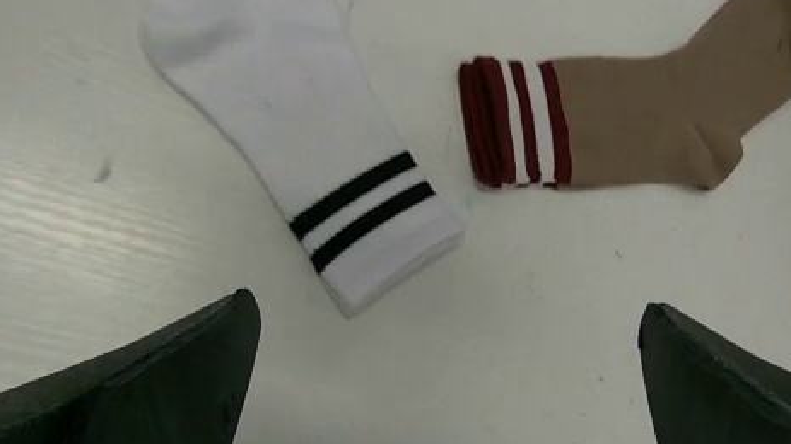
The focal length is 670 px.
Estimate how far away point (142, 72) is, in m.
0.299
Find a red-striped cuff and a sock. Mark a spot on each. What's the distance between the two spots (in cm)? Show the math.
Red-striped cuff: pixel (513, 110), depth ≈ 37.8 cm
Sock: pixel (576, 120), depth ≈ 39.8 cm
Offset in the image plane ≈ 3.9 cm
Depth offset = 39.8 − 37.8 = 2.0 cm
Total distance = √(offset in the image plane² + depth offset²) = √(3.9² + 2.0²) = 4.4 cm
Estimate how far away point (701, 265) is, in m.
0.436
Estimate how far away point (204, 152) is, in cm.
30.8
